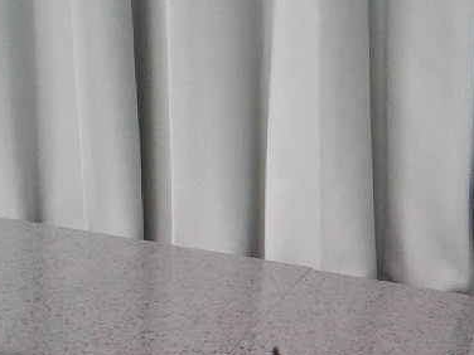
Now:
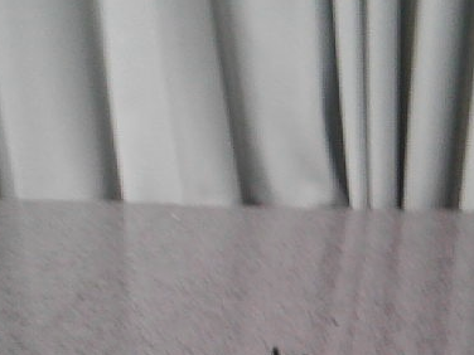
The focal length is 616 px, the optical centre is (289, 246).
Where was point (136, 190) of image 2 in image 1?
[278, 251]
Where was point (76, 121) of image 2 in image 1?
[233, 183]
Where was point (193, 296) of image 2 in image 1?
out of view
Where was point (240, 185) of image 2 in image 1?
[377, 261]
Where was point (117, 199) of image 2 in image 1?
[259, 257]
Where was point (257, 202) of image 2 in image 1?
[392, 278]
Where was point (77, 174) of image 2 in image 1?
[226, 230]
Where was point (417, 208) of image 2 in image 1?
out of view
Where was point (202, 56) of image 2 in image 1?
[358, 135]
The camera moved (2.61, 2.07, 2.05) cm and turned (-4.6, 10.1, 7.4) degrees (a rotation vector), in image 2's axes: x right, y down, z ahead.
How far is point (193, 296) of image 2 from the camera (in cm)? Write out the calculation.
In image 1: out of view, so can't triangulate
Estimated depth ≈ 43.8 cm
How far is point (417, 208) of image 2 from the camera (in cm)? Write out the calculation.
In image 1: out of view, so can't triangulate
Estimated depth ≈ 62.8 cm
